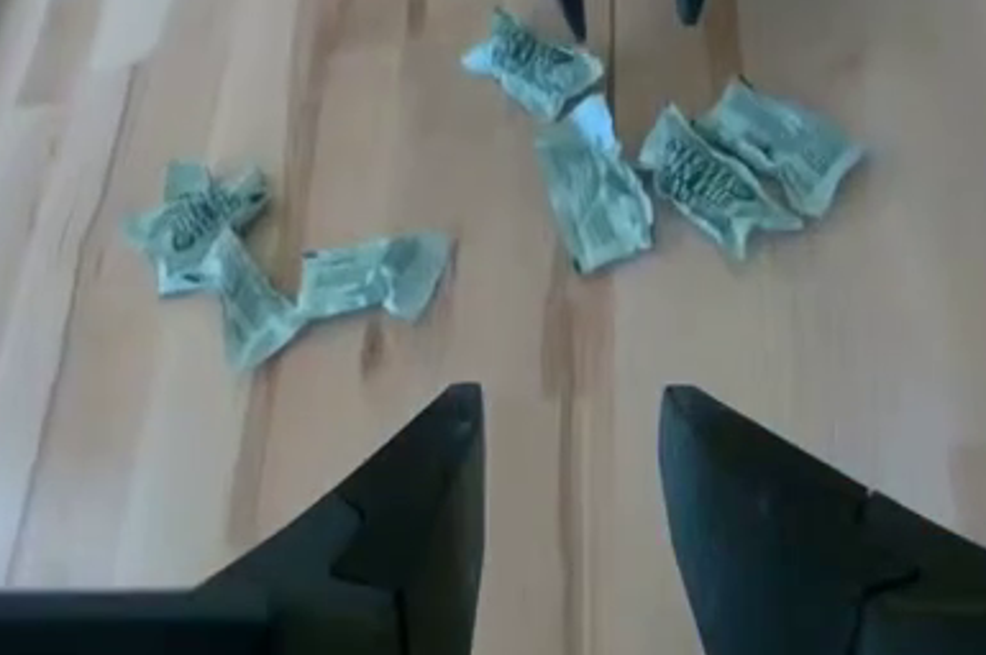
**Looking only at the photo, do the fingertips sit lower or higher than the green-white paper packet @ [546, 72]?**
Lower.

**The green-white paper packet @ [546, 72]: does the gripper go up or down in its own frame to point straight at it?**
Up.

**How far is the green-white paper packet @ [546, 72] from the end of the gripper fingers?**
About 208 millimetres.

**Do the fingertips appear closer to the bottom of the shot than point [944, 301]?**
Yes.

